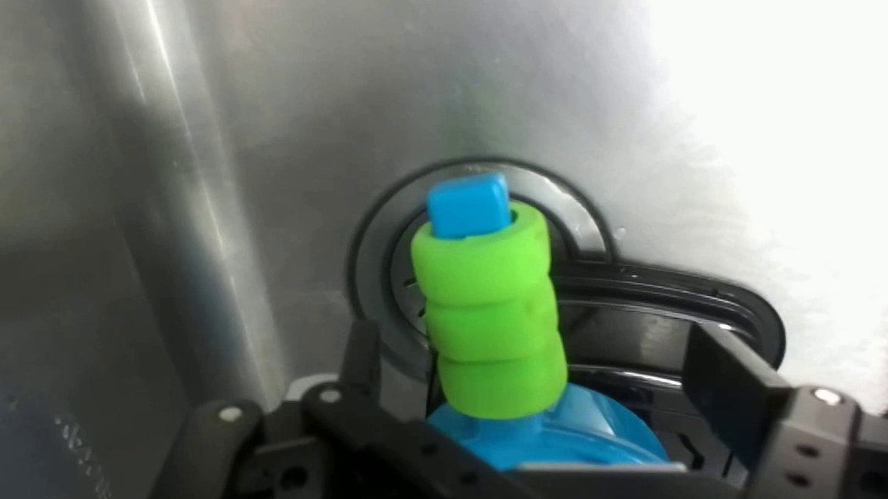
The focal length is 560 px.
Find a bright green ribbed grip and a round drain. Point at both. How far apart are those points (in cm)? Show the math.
Bright green ribbed grip: pixel (481, 273), depth: about 13.1 cm
Round drain: pixel (389, 298), depth: about 25.2 cm
Difference in the image plane: about 3.3 cm
Depth difference = 25.2 - 13.1 = 12.1 cm
Distance = sqrt(difference in the image plane^2 + depth difference^2) = sqrt(3.3^2 + 12.1^2) = 12.5 cm
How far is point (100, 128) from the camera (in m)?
0.197
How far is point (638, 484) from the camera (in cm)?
9.3
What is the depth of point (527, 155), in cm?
21.5
